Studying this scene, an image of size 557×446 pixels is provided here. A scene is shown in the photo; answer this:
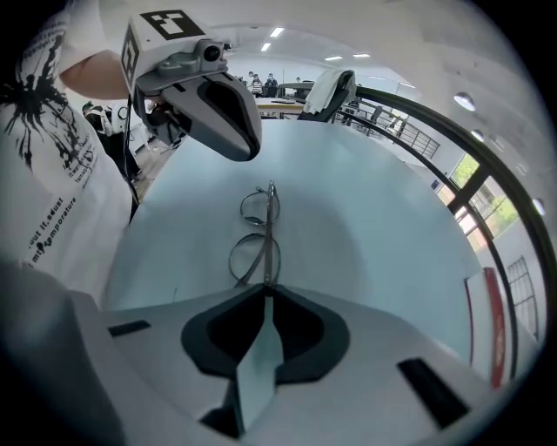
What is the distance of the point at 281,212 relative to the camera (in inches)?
6.98

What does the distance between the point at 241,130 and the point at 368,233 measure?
0.202 meters

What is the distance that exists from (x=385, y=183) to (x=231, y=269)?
357 mm

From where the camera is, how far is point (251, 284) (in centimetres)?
13.0

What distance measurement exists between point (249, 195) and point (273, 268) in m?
0.115

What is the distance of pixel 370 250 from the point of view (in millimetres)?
146

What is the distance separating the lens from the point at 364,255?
14.1 cm

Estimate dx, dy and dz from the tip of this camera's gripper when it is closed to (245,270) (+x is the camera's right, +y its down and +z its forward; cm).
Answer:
(-2.0, -0.3, 2.2)

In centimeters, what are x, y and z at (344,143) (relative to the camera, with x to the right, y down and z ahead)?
(24.7, -27.1, 38.2)

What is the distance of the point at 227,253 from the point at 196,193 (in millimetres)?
123

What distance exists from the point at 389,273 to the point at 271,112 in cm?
147.9

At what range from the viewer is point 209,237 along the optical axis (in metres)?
0.150

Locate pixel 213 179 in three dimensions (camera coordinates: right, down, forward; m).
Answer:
(-0.107, -0.077, 0.220)

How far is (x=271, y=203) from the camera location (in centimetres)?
18.7

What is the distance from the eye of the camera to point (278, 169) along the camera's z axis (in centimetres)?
24.5

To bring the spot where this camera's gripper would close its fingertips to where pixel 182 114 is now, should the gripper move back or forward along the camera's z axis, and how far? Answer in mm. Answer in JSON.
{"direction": "back", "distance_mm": 26}

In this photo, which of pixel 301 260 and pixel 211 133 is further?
pixel 301 260

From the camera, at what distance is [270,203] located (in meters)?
0.186

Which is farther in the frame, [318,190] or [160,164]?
[160,164]

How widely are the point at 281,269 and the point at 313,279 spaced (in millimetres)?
35

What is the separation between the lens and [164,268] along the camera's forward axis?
123 mm

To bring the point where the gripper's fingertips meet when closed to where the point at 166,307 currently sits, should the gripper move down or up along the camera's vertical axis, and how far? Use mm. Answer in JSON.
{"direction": "down", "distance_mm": 46}

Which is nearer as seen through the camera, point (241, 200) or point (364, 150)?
point (241, 200)

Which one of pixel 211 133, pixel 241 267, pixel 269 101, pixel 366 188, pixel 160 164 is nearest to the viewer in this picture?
pixel 211 133

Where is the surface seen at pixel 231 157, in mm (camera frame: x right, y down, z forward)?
(-40, -63, 117)

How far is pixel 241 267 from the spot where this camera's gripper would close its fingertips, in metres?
0.035

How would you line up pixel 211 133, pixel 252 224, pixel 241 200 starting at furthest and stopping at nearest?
1. pixel 241 200
2. pixel 252 224
3. pixel 211 133
